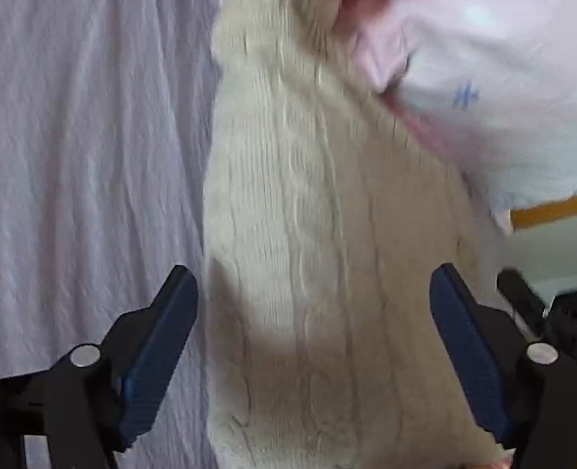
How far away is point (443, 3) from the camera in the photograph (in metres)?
0.248

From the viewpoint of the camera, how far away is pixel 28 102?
0.338 feet

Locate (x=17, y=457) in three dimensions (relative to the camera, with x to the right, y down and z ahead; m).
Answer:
(-0.052, 0.045, 0.060)

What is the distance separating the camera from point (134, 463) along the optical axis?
0.112m

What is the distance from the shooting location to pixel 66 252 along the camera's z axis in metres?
0.110

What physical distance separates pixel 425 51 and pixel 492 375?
0.253 metres

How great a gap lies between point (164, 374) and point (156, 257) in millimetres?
56

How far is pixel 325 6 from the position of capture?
0.188 m

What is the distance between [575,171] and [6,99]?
1.738ft

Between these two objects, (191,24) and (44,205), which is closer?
(44,205)

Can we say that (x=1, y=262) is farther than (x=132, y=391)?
Yes

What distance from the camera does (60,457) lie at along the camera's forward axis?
1.97 inches

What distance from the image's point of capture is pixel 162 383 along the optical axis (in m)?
0.085

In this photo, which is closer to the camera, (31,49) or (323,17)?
(31,49)

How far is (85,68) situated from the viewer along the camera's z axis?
4.70 inches

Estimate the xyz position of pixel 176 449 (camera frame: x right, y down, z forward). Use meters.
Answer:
(-0.038, 0.074, 0.125)

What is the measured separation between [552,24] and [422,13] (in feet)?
0.333

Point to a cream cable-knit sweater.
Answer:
(318, 269)
